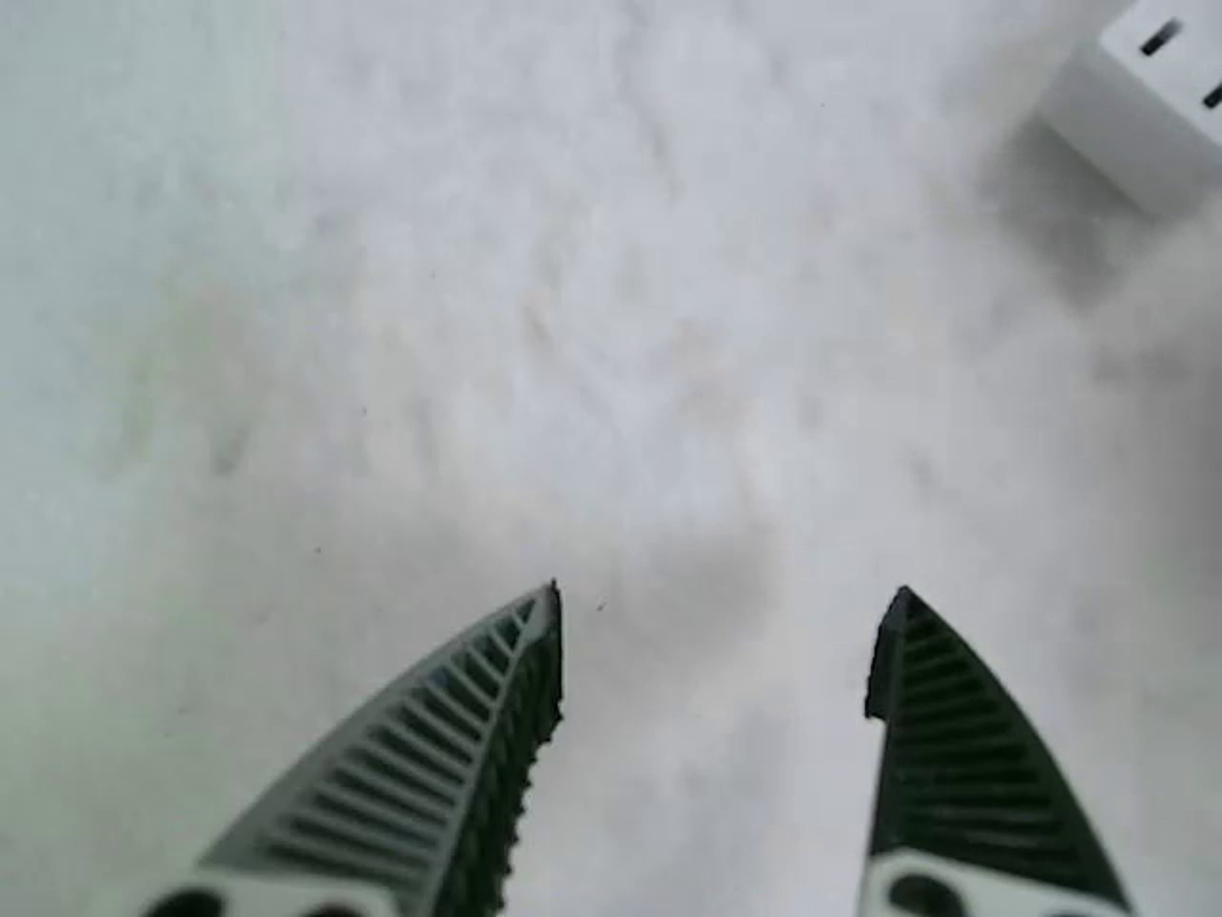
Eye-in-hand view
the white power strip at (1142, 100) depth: 138 mm
